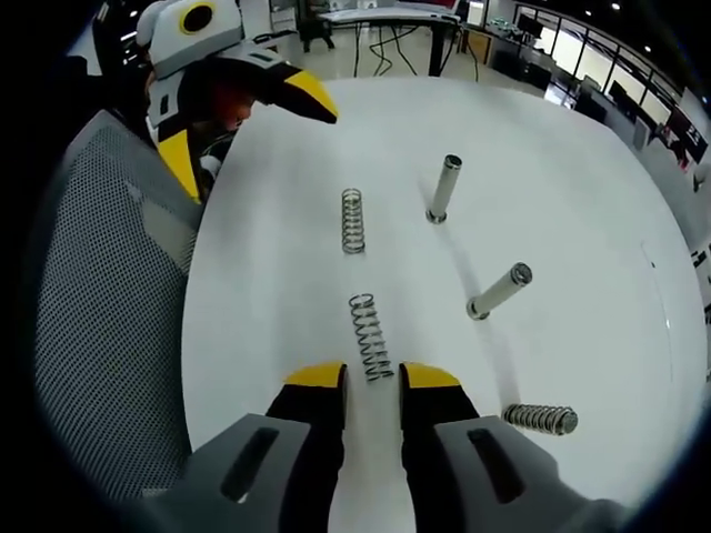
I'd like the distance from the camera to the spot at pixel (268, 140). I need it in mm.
254

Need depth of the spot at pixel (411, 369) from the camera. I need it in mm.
98

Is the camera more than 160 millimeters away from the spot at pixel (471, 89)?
yes

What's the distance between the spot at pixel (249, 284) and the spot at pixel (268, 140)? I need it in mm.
200

